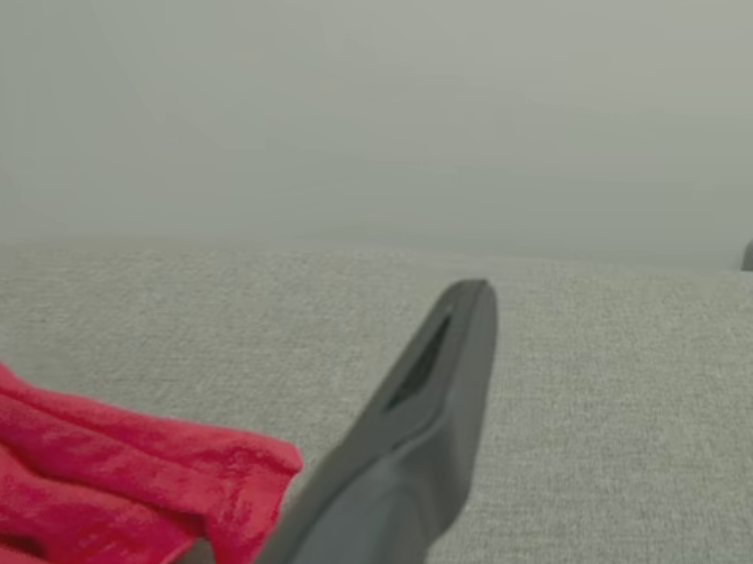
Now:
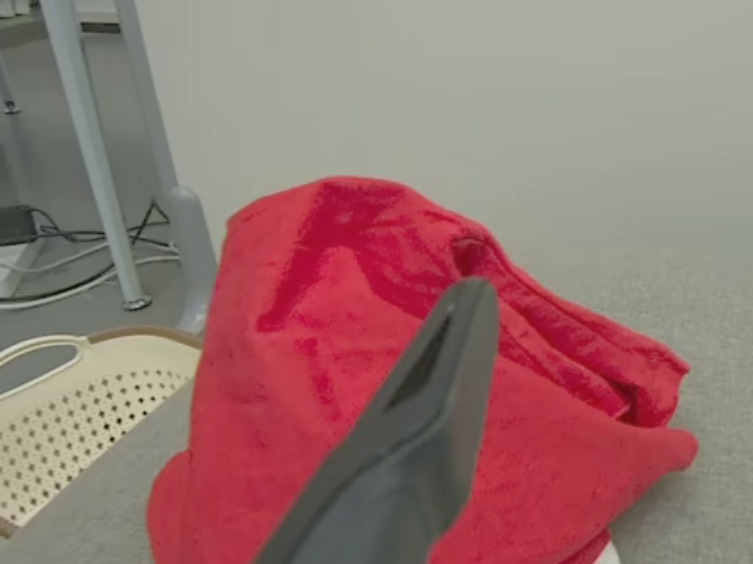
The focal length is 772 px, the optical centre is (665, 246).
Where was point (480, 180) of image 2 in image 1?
[149, 146]
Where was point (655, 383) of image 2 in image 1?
[234, 499]
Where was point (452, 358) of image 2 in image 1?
on the gripper
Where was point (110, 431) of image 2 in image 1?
out of view
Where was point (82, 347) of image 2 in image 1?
out of view
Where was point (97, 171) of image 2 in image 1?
out of view
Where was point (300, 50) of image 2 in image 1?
out of view
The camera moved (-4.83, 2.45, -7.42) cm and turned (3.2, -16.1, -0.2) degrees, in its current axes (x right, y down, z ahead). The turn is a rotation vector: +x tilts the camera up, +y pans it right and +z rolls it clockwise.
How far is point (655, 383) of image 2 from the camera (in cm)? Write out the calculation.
In image 1: (234, 499)
Lens distortion: small
With the camera's turn undone = (234, 499) rotated by (-3.2, 16.1, 0.2) degrees = (480, 517)
Disparity in x = 480 − 655 = -175 px
Pixels from centre = 480 − 665 = -185 px
Depth = (focal length × move right − pixels from centre × move ahead) / disparity = (772 × (-4.83) − (-185) × (-7.42)) / (-175) = (-3728.76 − 1372.7) / (-175) = -5101.46 / (-175) = 29.2 cm
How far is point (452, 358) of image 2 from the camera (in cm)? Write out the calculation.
In image 1: it moves with the camera, so can't triangulate
Depth by eye ≈ 8.5 cm
